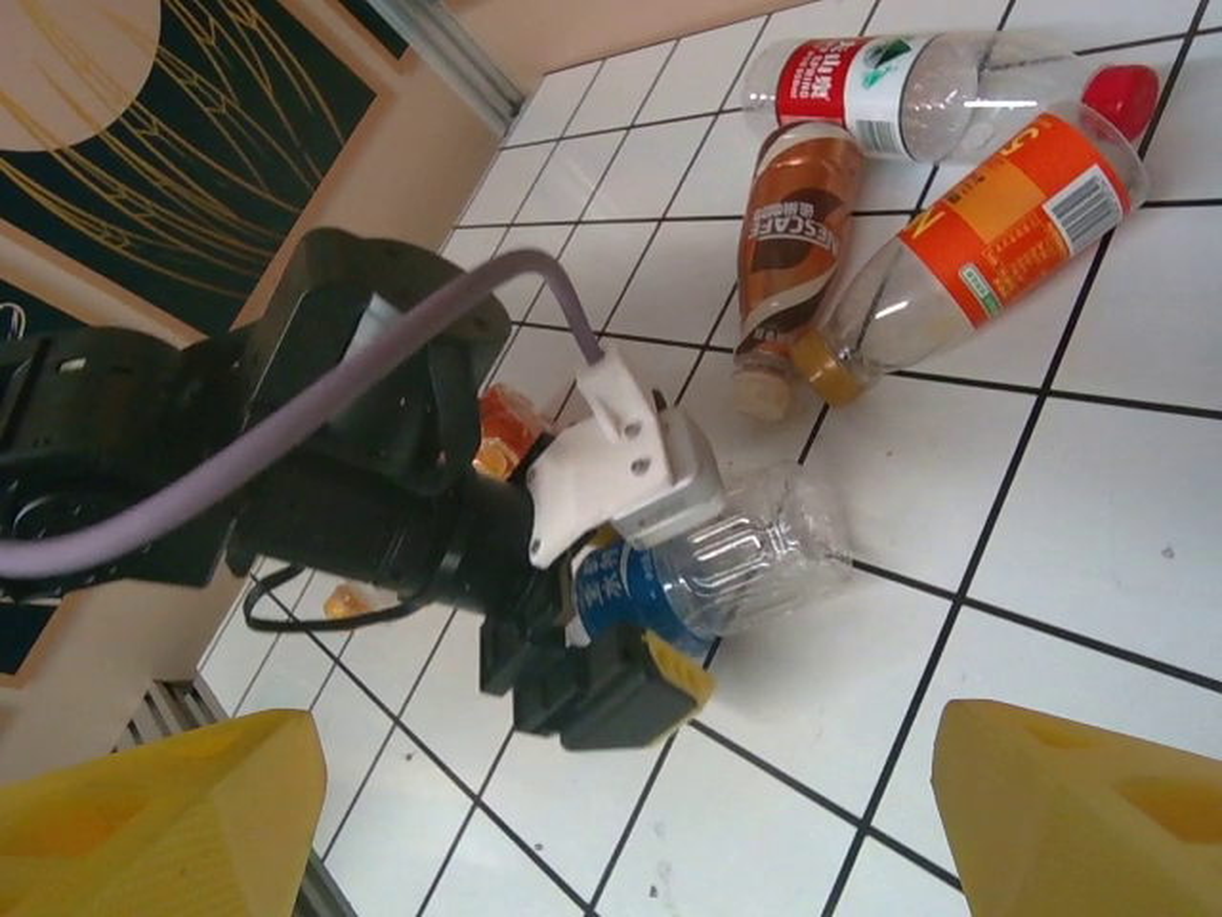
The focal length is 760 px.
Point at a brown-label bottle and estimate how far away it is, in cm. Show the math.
Location: (808, 167)
Edge pixels: (753, 415), (819, 122)
Apparent size = √((819 − 753)² + (415 − 122)²) = 300 px
True size ≈ 16.5 cm
Depth = focal length × true size ÷ apparent size = 760 × 16.5 ÷ 300 = 41.8 cm
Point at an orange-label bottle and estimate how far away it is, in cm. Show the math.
Location: (1045, 195)
Edge pixels: (977, 166), (1059, 265)
Apparent size = √((1059 − 977)² + (265 − 166)²) = 129 px
True size ≈ 5.5 cm
Depth = focal length × true size ÷ apparent size = 760 × 5.5 ÷ 129 = 32.4 cm
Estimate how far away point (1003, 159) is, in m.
0.320
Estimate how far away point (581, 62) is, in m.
0.762
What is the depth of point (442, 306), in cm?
20.0
